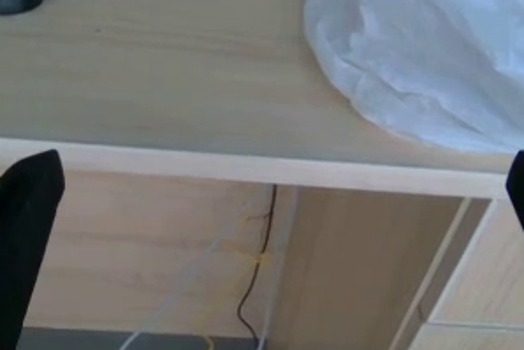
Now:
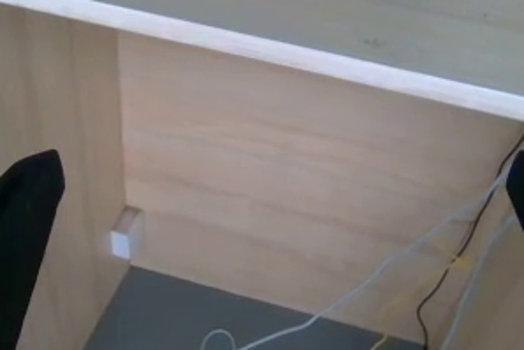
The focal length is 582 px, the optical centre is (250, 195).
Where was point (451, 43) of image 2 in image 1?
[13, 81]
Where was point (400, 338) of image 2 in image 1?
[232, 338]
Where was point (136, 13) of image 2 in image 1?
out of view
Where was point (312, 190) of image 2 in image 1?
[96, 211]
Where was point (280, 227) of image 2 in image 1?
[77, 253]
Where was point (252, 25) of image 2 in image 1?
out of view
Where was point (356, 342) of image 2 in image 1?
out of view
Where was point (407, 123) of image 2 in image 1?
hidden
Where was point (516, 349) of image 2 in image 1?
out of view
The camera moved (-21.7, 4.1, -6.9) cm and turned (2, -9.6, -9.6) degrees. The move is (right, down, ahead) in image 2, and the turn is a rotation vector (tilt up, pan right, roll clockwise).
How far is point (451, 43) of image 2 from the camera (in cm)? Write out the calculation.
Match in image 1: (13, 81)
Lens distortion: small
Without the rotation = (13, 81) rotated by (-2, 9.6, 9.6) degrees = (140, 79)
Parallax in x = 140 − 451 = -311 px
Pixels from centre = 140 − 250 = -110 px
Depth = (focal length × move right − pixels from centre × move ahead) / parallax = (582 × (-21.7) − (-110) × (-6.9)) / (-311) = (-12629.4 − 759) / (-311) = -13388.4 / (-311) = 43.0 cm
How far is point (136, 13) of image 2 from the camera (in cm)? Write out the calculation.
Match in image 1: out of view, so can't triangulate
Depth ≈ 40.3 cm
